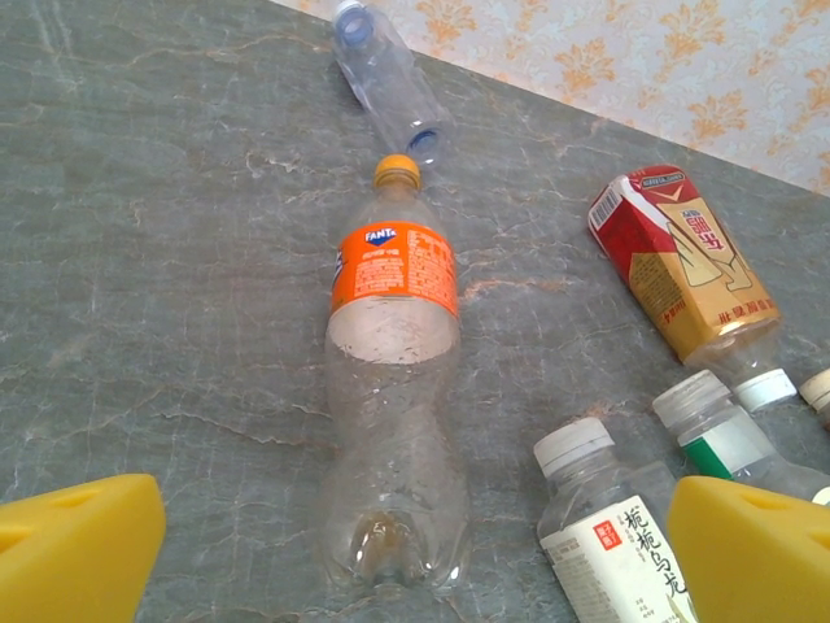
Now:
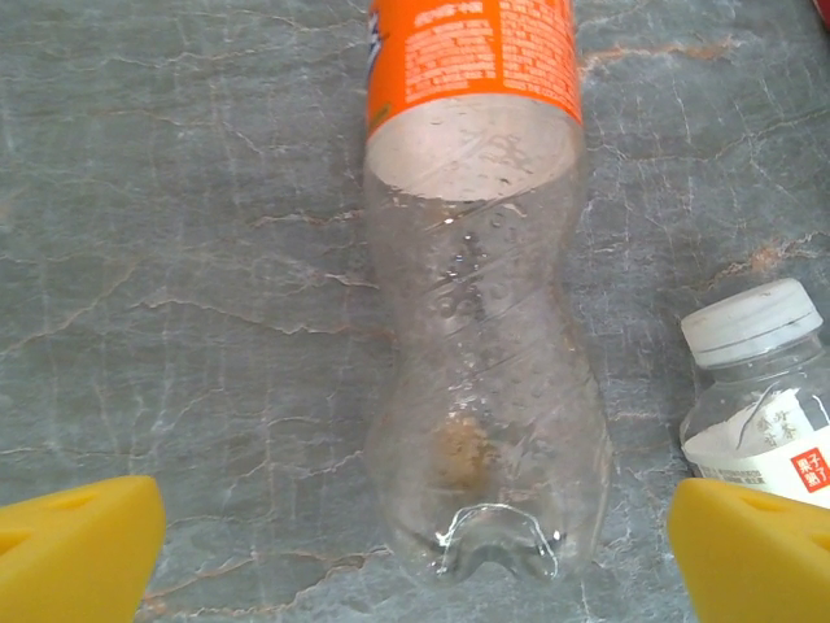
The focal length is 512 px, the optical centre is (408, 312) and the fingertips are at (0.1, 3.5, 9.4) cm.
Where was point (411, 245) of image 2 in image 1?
[350, 383]
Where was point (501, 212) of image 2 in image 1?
[405, 364]
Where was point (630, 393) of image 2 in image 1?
[504, 502]
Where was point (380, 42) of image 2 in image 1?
[342, 265]
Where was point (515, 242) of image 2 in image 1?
[415, 385]
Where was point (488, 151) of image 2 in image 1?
[397, 323]
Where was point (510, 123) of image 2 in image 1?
[410, 311]
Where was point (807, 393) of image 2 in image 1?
[604, 486]
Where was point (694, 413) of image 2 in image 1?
[545, 512]
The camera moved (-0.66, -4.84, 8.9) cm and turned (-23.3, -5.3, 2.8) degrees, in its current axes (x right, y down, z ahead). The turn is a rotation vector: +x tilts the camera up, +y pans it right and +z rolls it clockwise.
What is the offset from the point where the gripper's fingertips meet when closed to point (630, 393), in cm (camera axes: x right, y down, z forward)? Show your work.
In image 1: (504, 502)
Lens distortion: small
Corrected for the turn = (504, 502) rotated by (23.3, 5.3, -2.8) degrees = (551, 281)
Disparity in y = 281 − 393 = -112 px
Pixels from centre = 281 − 312 = -31 px
Depth = (focal length × move down − pixels from centre × move ahead) / disparity = (512 × (-4.84) − (-31) × 8.9) / (-112) = (-2478.08 − (-275.9)) / (-112) = -2202.18 / (-112) = 19.7 cm
Right of the camera = (x − centre x) × depth / focal length = (630 − 408) × 19.7 / 512 = 8.5 cm
Down from the camera = (y − centre y) × depth / focal length = (393 − 312) × 19.7 / 512 = 3.1 cm
Offset = (right, down, depth) − fingertips = (8.5, 3.1, 19.7) − (0.1, 3.5, 9.4) = (8.4, -0.4, 10.3) cm
Is that point where the fingertips would close? no
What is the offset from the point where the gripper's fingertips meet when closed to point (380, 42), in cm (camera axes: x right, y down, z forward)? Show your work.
In image 1: (342, 265)
Lens distortion: small
Corrected for the turn = (342, 265) rotated by (23.3, 5.3, -2.8) degrees = (377, 38)
Disparity in y = 38 − 42 = -4 px, too small to triangulate
Depth by eye ≈ 15.5 cm
Right of the camera = (x − centre x) × depth / focal length = (380 − 408) × 15.5 / 512 = -0.8 cm
Down from the camera = (y − centre y) × depth / focal length = (42 − 312) × 15.5 / 512 = -8.2 cm
Offset = (right, down, depth) − fingertips = (-0.8, -8.2, 15.5) − (0.1, 3.5, 9.4) = (-0.9, -11.7, 6.1) cm
Is that point where the fingertips would close? no
